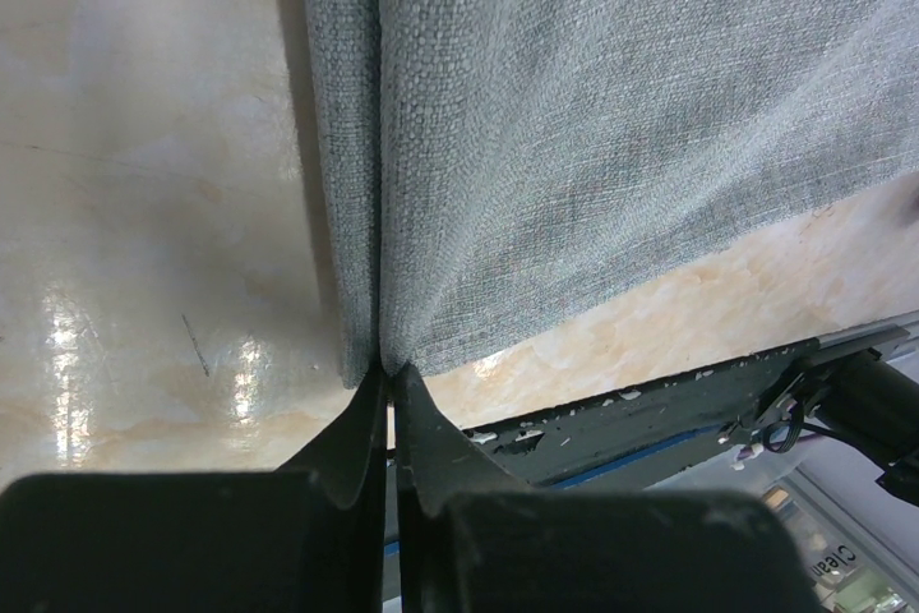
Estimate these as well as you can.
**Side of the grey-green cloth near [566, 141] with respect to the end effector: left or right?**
Right

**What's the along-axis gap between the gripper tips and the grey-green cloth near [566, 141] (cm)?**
Approximately 3.0 centimeters

